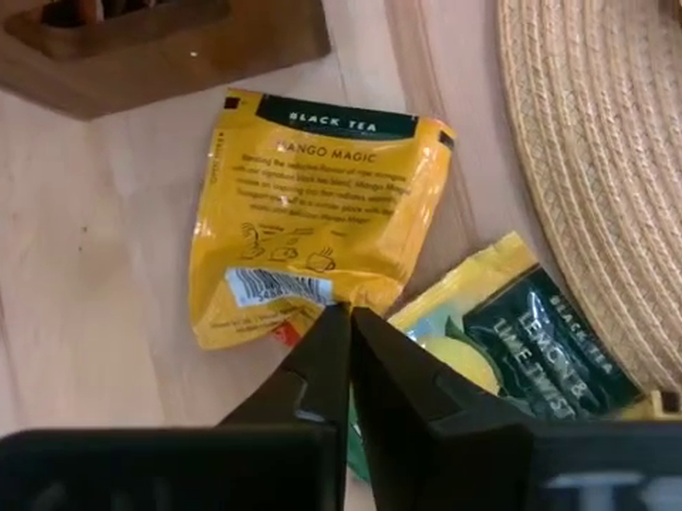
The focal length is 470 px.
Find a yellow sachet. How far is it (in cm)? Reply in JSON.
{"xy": [330, 172], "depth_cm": 12.2}
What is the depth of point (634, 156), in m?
0.117
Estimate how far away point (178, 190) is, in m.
0.133
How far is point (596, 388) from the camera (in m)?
0.116
